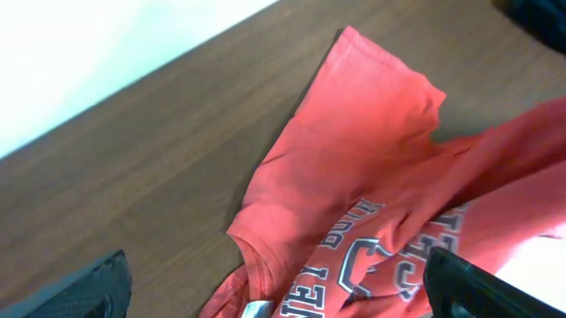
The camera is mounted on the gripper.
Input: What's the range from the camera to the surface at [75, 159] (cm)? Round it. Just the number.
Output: 39
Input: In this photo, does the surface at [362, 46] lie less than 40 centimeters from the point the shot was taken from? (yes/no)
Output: No
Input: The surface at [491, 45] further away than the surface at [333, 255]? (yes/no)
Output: Yes
